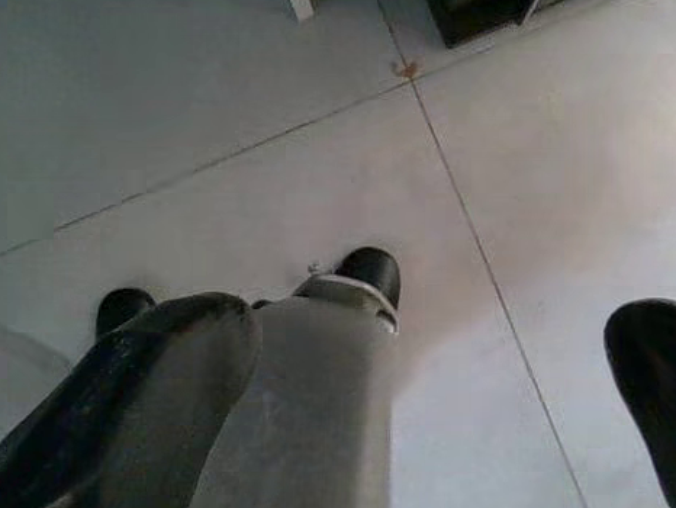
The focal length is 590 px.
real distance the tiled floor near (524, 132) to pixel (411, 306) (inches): 9
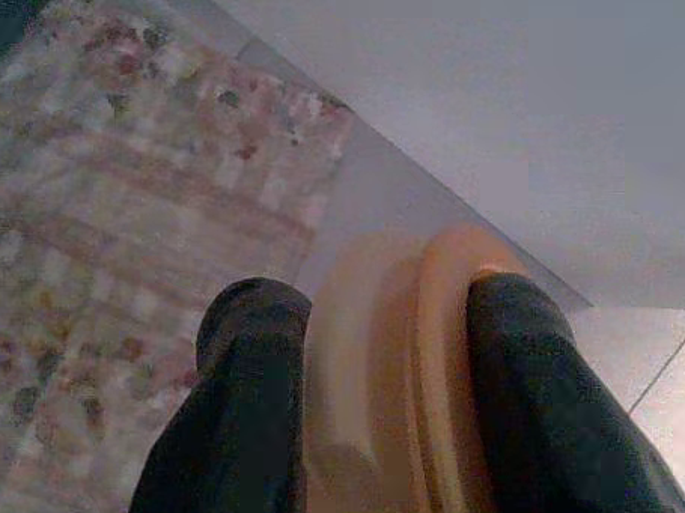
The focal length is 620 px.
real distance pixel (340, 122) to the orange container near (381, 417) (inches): 24
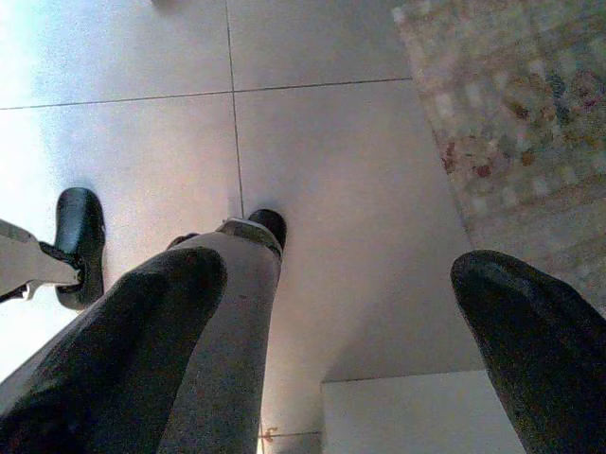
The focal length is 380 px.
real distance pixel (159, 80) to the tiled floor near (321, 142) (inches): 11
